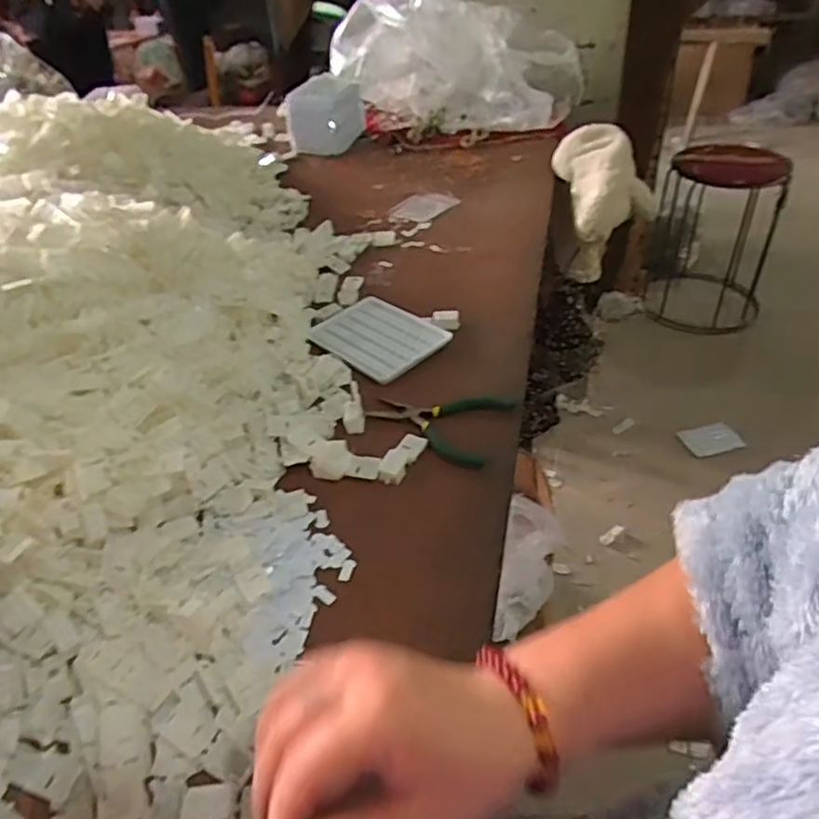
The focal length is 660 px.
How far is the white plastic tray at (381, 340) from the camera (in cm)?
67.4
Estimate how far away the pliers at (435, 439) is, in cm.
56.8
